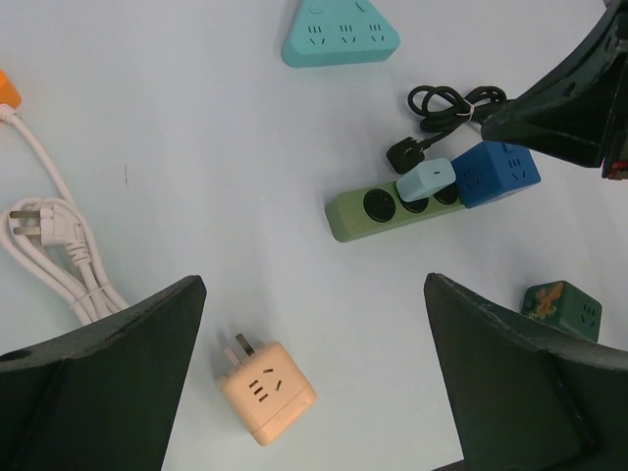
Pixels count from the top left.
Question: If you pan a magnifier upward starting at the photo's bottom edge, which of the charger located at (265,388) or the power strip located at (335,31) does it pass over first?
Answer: The charger

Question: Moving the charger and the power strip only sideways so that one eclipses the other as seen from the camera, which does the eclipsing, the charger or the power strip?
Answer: The charger

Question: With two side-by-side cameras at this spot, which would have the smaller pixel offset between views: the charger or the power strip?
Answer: The power strip

